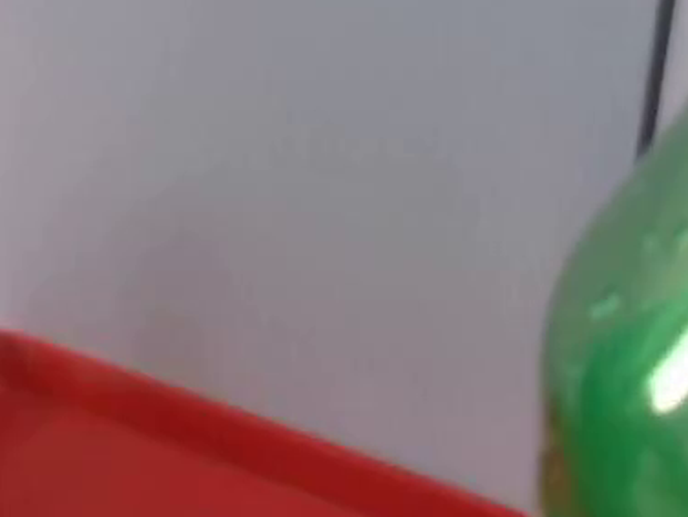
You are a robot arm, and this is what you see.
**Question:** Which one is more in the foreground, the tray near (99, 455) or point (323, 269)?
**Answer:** Pretty sure it's point (323, 269).

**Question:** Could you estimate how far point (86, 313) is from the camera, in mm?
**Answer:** 339 mm, roughly.

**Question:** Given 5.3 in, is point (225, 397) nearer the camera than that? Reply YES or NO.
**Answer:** NO

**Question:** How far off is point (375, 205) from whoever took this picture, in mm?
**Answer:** 263 mm.

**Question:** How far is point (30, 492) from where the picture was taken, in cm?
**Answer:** Looks like 31.1 cm.

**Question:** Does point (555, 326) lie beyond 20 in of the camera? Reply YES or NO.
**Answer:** NO

